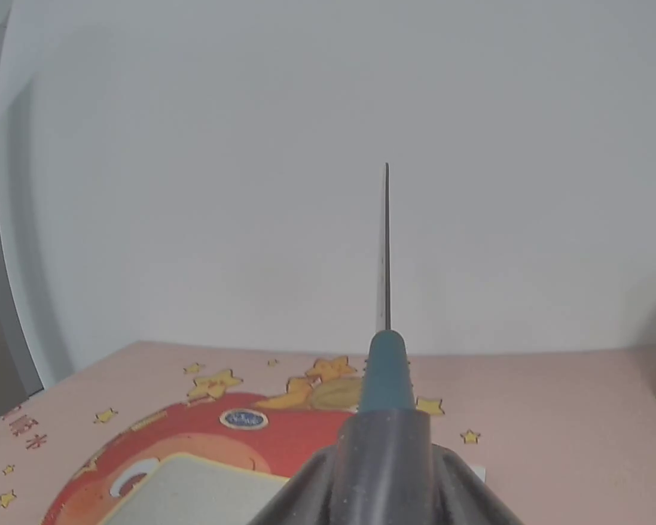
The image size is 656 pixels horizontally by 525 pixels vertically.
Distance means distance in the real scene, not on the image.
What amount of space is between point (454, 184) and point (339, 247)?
0.182 metres

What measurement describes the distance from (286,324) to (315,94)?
13.94 inches

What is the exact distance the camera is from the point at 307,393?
38.2 centimetres

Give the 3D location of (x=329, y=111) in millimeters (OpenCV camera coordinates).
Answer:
(-3, -213, 422)

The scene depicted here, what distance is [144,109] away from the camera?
539 millimetres

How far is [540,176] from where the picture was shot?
338mm

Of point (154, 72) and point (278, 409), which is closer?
point (278, 409)

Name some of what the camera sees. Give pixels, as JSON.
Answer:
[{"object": "knife", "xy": [386, 359]}]

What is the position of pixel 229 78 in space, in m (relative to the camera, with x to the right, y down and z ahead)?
(-0.166, -0.295, 0.465)

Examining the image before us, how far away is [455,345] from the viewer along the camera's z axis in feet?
1.362

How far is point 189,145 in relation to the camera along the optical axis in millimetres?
514

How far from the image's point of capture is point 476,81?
1.137ft

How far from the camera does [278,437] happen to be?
30.4cm

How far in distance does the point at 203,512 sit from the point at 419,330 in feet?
1.141

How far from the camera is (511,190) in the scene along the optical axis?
35.5 centimetres

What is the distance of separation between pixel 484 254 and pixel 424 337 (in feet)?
0.491

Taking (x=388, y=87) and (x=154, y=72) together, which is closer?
(x=388, y=87)
